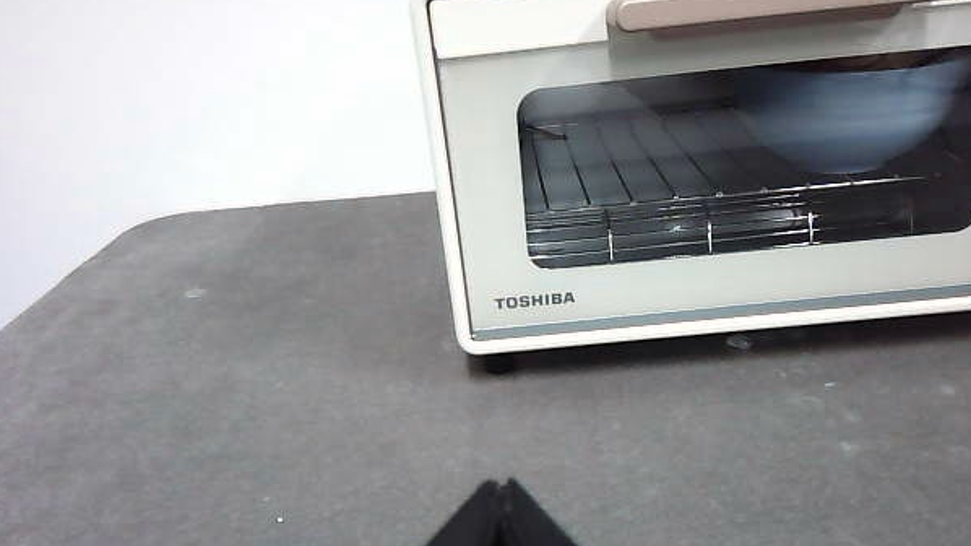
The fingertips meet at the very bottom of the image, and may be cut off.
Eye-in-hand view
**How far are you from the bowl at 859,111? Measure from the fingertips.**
0.302 meters

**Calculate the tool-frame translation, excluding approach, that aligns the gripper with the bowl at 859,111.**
right: 0.162 meters, then up: 0.057 meters

